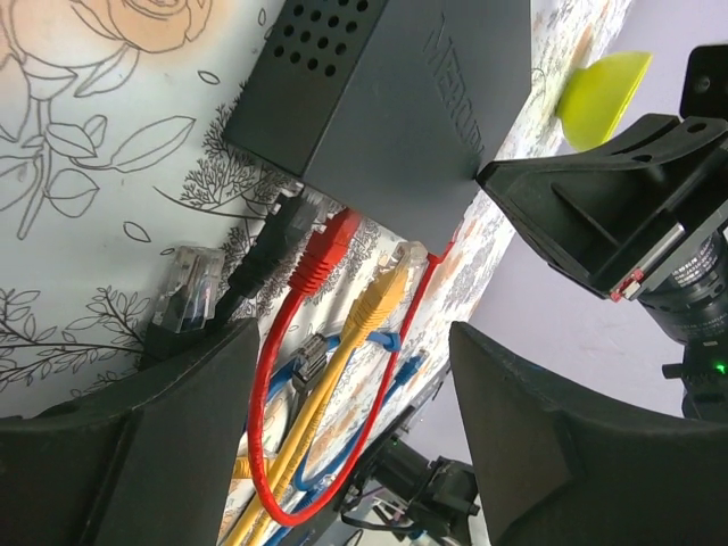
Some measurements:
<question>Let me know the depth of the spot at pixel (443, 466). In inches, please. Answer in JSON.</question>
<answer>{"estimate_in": 22.7}</answer>
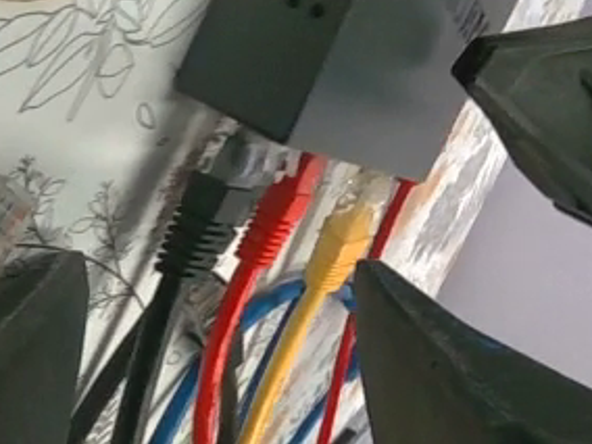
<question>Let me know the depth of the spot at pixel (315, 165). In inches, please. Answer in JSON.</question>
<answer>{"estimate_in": 7.9}</answer>
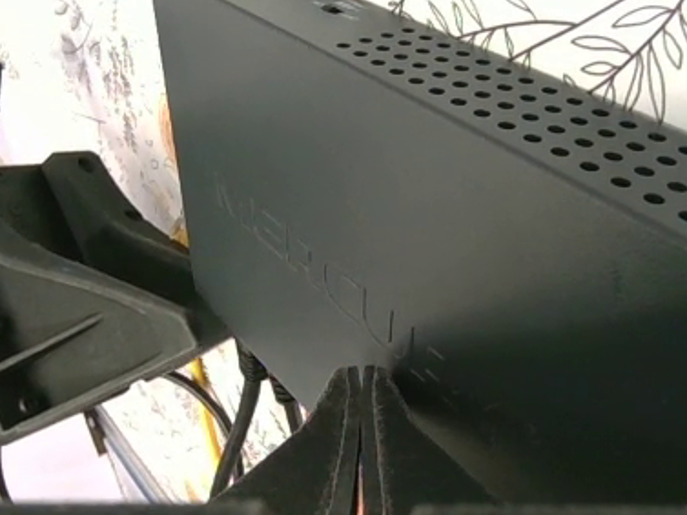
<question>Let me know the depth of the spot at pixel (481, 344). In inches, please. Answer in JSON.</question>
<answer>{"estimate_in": 4.6}</answer>
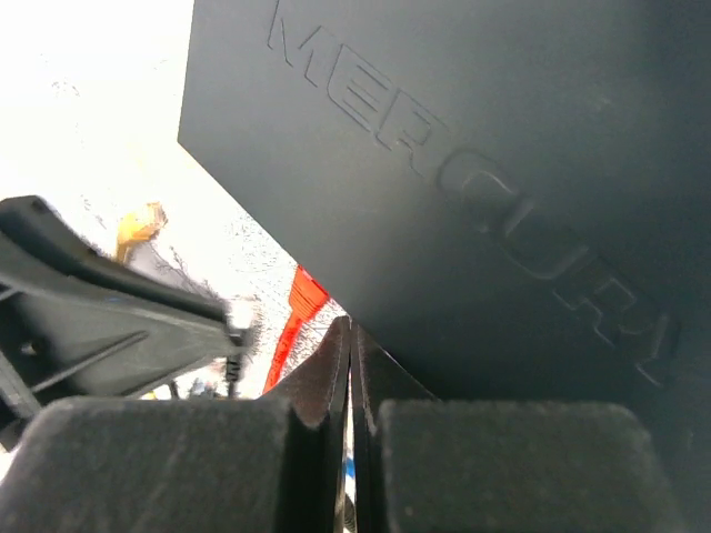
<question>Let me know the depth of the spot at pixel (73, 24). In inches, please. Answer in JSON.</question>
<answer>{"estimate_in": 7.2}</answer>
